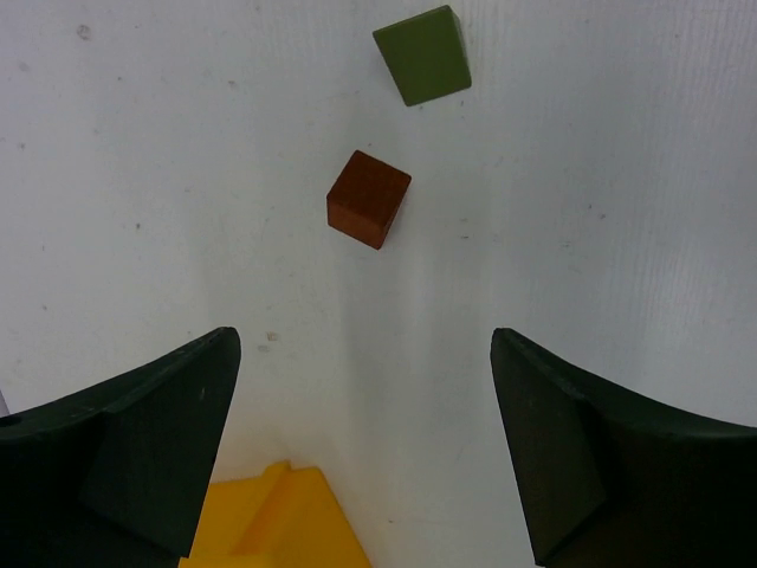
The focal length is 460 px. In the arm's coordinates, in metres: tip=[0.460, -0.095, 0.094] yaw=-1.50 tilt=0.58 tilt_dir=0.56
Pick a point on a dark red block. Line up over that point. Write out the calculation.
Dark red block: pixel (363, 200)
Where the gripper would land: (418, 281)
Error right in the picture ≈ -0.022 m
Error up in the picture ≈ 0.041 m
Picture right, in the arm's axes = (cos(yaw), sin(yaw)) = (cos(-1.50), sin(-1.50)) = (0.071, -0.997)
Picture up, in the arm's axes = (-sin(yaw), cos(yaw)) = (0.997, 0.071)
Move = error right · picture right + error up · picture up = -0.022 · (0.071, -0.997) + 0.041 · (0.997, 0.071) = (0.039, 0.025) m
Target = tip + move = (0.460, -0.095) + (0.039, 0.025) = (0.499, -0.070) m
Distance to move = √(0.039² + 0.025²) = 0.046 m
Lined up already (within 0.02 m)? 0.046 ≥ 0.02, so no
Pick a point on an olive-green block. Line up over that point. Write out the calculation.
Olive-green block: pixel (421, 47)
Where the gripper would land: (418, 281)
Error right in the picture ≈ 0.003 m
Error up in the picture ≈ 0.100 m
Picture right, in the arm's axes = (cos(yaw), sin(yaw)) = (cos(-1.50), sin(-1.50)) = (0.071, -0.997)
Picture up, in the arm's axes = (-sin(yaw), cos(yaw)) = (0.997, 0.071)
Move = error right · picture right + error up · picture up = 0.003 · (0.071, -0.997) + 0.100 · (0.997, 0.071) = (0.100, 0.004) m
Target = tip + move = (0.460, -0.095) + (0.100, 0.004) = (0.560, -0.091) m
Distance to move = √(0.100² + 0.004²) = 0.100 m
Lined up already (within 0.02 m)? 0.100 ≥ 0.02, so no
